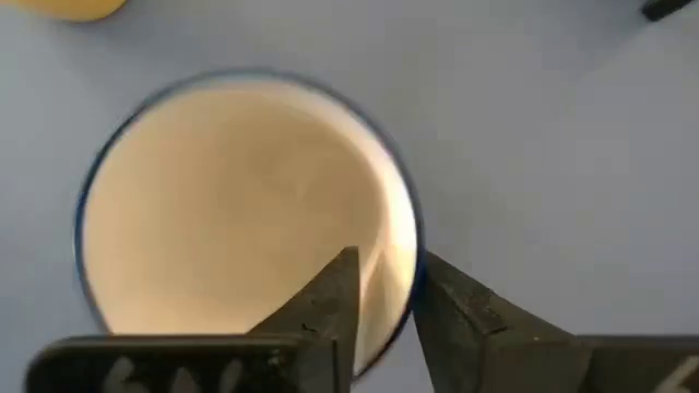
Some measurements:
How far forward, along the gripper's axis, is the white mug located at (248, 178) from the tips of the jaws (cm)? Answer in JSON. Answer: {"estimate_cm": 2.6}
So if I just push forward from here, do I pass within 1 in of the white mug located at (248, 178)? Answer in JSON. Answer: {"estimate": false}
